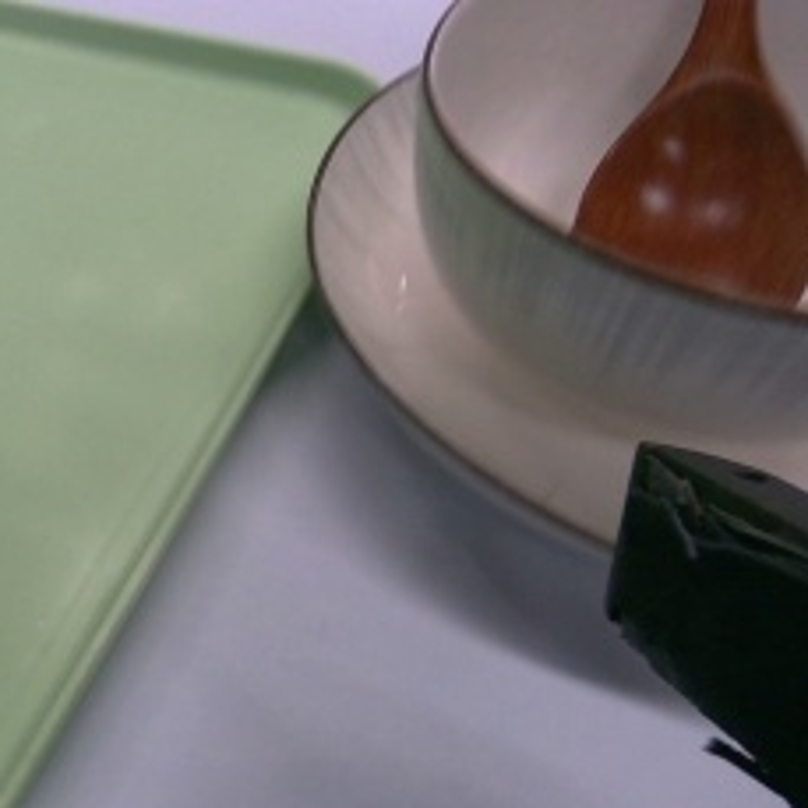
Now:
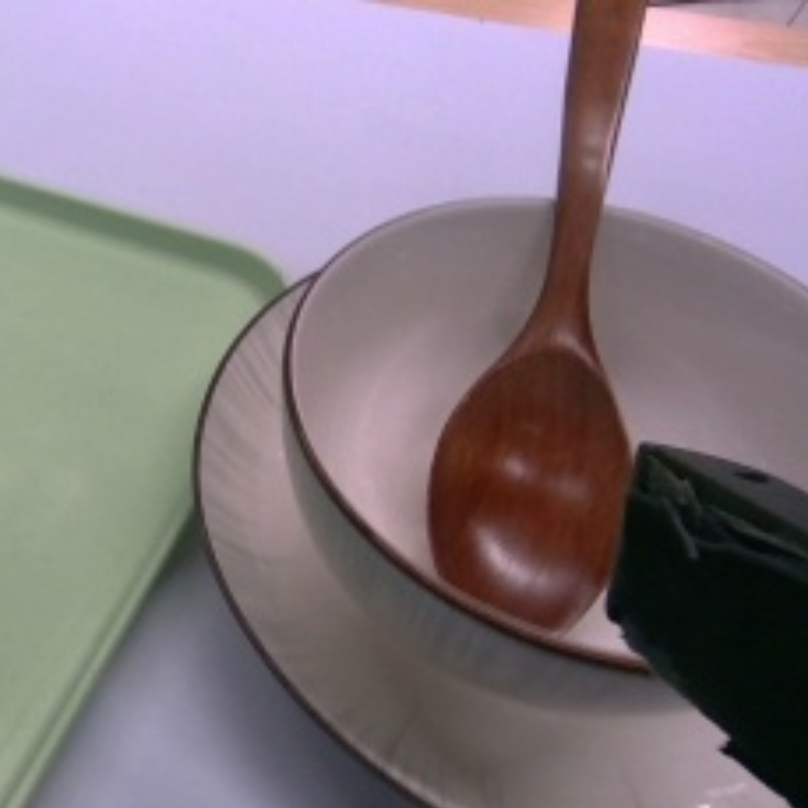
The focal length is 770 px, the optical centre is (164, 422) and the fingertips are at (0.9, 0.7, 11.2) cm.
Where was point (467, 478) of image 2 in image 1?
[620, 231]
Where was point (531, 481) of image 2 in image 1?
[697, 219]
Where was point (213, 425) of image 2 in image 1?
[323, 212]
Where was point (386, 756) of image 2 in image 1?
[547, 492]
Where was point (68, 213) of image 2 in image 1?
[141, 45]
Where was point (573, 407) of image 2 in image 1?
[741, 138]
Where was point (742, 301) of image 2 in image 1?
out of view
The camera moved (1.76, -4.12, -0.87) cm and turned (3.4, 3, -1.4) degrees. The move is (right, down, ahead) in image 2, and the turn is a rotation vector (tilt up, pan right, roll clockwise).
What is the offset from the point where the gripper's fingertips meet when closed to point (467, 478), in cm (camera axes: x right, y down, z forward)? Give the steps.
Match in image 1: (620, 231)
Lens distortion: small
With the camera's turn undone = (620, 231) rotated by (-3.4, -3, 1.4) degrees = (566, 294)
Disparity in y = 294 − 478 = -184 px
Pixels from centre = 294 − 422 = -128 px
Depth = (focal length × move down − pixels from centre × move ahead) / disparity = (770 × (-4.12) − (-128) × (-0.87)) / (-184) = (-3172.4 − 111.36) / (-184) = -3283.76 / (-184) = 17.8 cm
Right of the camera = (x − centre x) × depth / focal length = (467 − 164) × 17.8 / 770 = 7.0 cm
Down from the camera = (y − centre y) × depth / focal length = (478 − 422) × 17.8 / 770 = 1.3 cm
Offset = (right, down, depth) − fingertips = (7.0, 1.3, 17.8) − (0.9, 0.7, 11.2) = (6.1, 0.6, 6.6) cm
If I closed now, would that point be between the fingertips? no
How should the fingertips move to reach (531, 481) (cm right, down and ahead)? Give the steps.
Match in image 1: (697, 219)
Lens distortion: small
With the camera's turn undone = (697, 219) rotated by (-3.4, -3, 1.4) degrees = (637, 285)
Disparity in y = 285 − 481 = -196 px
Pixels from centre = 285 − 422 = -137 px
Depth = (focal length × move down − pixels from centre × move ahead) / disparity = (770 × (-4.12) − (-137) × (-0.87)) / (-196) = (-3172.4 − 119.19) / (-196) = -3291.59 / (-196) = 16.8 cm
Right of the camera = (x − centre x) × depth / focal length = (531 − 164) × 16.8 / 770 = 8.0 cm
Down from the camera = (y − centre y) × depth / focal length = (481 − 422) × 16.8 / 770 = 1.3 cm
Offset = (right, down, depth) − fingertips = (8.0, 1.3, 16.8) − (0.9, 0.7, 11.2) = (7.1, 0.6, 5.6) cm
If I closed now, would that point be between the fingertips? no
